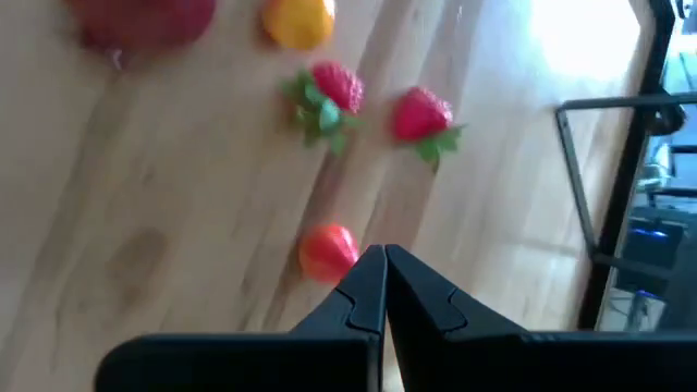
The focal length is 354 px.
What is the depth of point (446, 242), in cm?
25.8
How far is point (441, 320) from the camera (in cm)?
6.1
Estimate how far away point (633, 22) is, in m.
0.414
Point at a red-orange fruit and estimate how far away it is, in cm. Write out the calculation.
Location: (327, 249)
Edge pixels: (305, 273), (348, 231)
Size in the image = √((348 - 305)² + (273 - 231)²) = 60 px
Physical size ≈ 3.0 cm
Depth = focal length · physical size / size in the image = 354 · 3.0 / 60 = 17.7 cm
